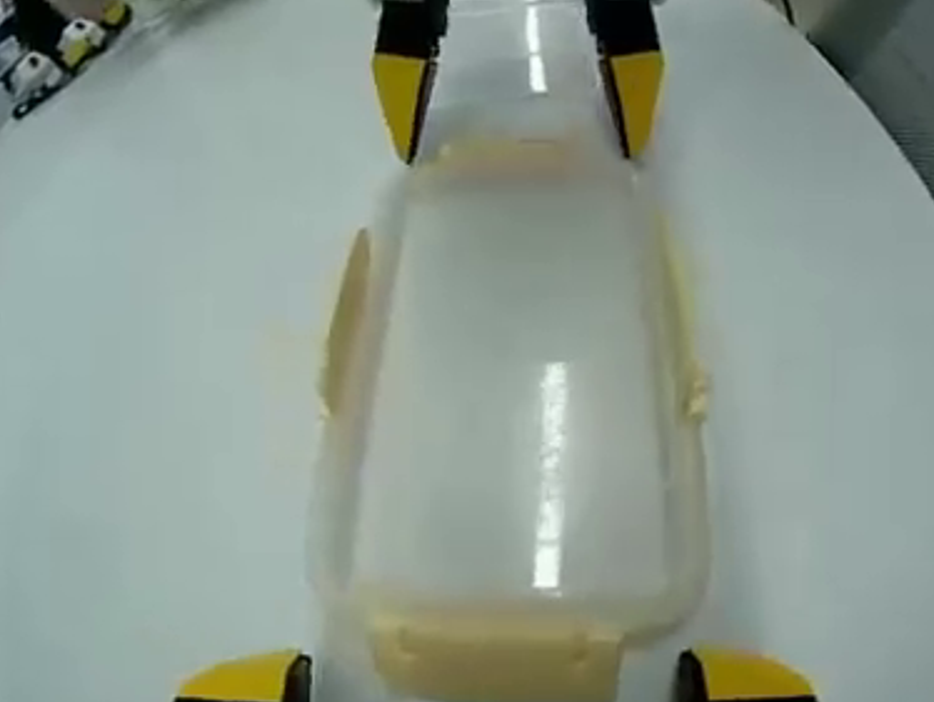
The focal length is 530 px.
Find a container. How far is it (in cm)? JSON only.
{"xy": [510, 510], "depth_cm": 14.3}
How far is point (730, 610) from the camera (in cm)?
12.4
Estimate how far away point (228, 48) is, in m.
0.35
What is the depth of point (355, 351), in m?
0.17
